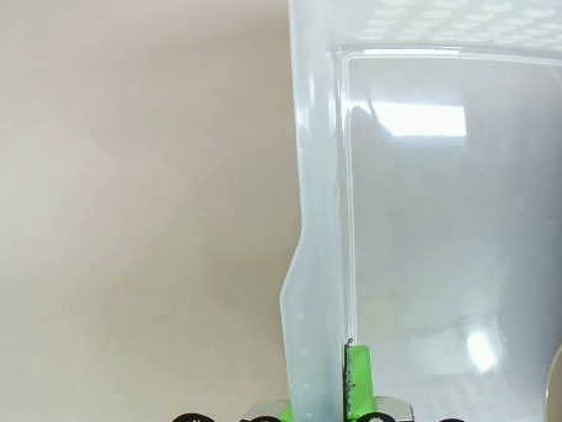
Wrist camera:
<question>Which one is closer to the lens, the basket located at column 424, row 39 or the surface at column 475, row 28, in this image?</question>
<answer>I'd say the surface at column 475, row 28.</answer>
<question>Could you estimate how far the surface at column 36, row 167 is from the camera in centimeters? A rough figure will do.</question>
<answer>Around 22 cm.</answer>
<question>How much distance separates the camera from the surface at column 5, row 127 in centimeters? A rough figure will do.</question>
<answer>Roughly 22 cm from the viewpoint.</answer>
<question>Which is farther away in this picture, the surface at column 262, row 177 or the surface at column 443, row 135?</question>
<answer>The surface at column 262, row 177 is further.</answer>
<question>Checking: how far is the surface at column 319, row 87 from my camera right now in centimeters? A rough figure will do.</question>
<answer>It's 10 cm away.</answer>
<question>what is distance of the surface at column 474, row 235 to the camera
Measure in centimeters. A rough figure will do.</question>
<answer>I'd say 18 cm.</answer>
<question>The basket located at column 424, row 39 and the surface at column 443, row 135: distance in centimeters? A rough figure will do.</question>
<answer>That's roughly 4 cm.</answer>
